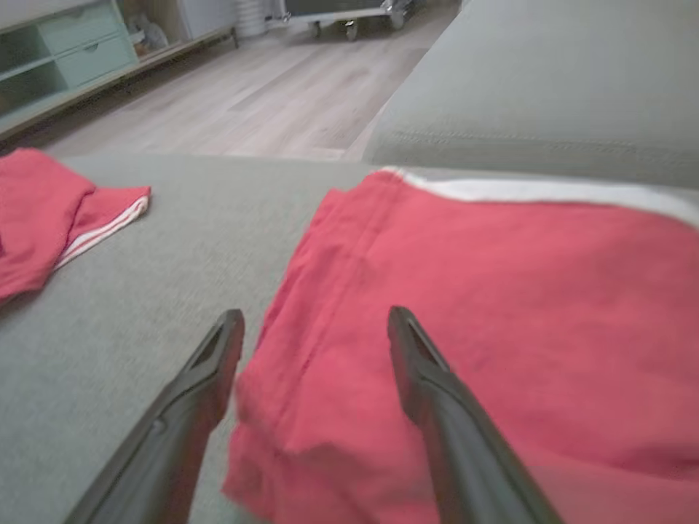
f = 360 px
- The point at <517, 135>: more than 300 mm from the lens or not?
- Yes.
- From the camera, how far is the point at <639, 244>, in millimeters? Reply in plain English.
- The z-distance from the camera to the point at <639, 244> is 133 mm.
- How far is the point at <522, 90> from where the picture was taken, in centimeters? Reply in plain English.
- The point at <522, 90> appears at a camera distance of 46.1 cm.
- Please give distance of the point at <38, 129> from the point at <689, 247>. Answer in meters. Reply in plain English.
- The 3D distance between the point at <38, 129> and the point at <689, 247> comes to 2.595 m.
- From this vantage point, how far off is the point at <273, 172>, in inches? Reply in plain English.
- Relative to the camera, the point at <273, 172> sits at a depth of 12.9 in.
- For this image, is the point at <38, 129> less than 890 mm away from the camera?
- No.
